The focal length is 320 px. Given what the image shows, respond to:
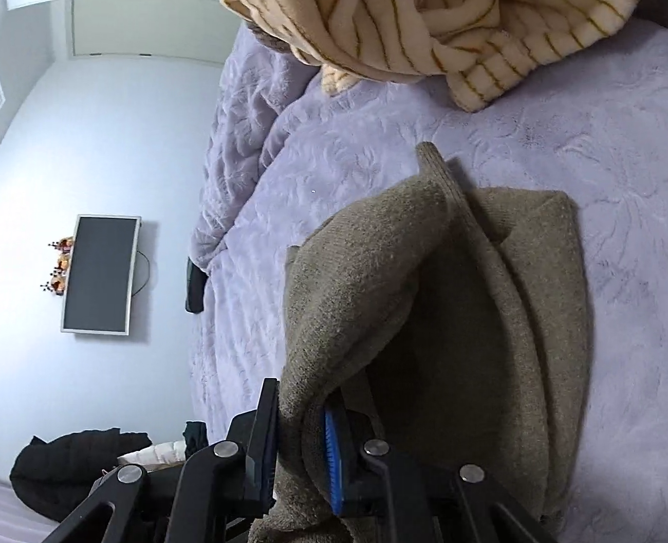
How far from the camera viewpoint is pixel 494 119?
0.543ft

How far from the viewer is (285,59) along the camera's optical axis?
1.329 feet

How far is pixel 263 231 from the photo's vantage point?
20.41 inches

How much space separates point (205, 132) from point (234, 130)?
6.242 feet

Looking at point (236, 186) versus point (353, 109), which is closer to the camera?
point (353, 109)

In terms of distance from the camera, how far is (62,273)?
4.469 ft

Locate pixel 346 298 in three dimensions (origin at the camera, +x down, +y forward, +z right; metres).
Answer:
(0.008, 0.100, 0.004)

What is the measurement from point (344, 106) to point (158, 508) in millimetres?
376

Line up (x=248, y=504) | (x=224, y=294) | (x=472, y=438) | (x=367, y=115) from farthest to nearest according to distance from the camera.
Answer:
(x=224, y=294) → (x=367, y=115) → (x=472, y=438) → (x=248, y=504)

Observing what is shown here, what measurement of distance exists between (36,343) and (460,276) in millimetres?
2072

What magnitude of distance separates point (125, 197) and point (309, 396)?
2.150 metres

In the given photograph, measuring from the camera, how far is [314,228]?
0.365 metres

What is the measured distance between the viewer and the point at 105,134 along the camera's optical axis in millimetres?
1695

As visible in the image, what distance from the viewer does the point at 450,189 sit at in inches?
6.84

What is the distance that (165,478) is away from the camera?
5.8cm

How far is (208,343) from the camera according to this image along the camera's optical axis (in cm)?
79.3

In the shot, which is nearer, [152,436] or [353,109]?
[353,109]

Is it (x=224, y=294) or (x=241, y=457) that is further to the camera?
(x=224, y=294)

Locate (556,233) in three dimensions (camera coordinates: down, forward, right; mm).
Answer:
(-23, 133, 115)

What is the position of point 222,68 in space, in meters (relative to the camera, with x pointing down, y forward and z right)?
(-1.918, 2.354, -0.946)

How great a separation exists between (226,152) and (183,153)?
68.90 inches

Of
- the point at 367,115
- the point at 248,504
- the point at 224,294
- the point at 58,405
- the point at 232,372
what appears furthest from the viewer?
the point at 58,405

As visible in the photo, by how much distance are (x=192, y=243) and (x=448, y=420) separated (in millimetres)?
801
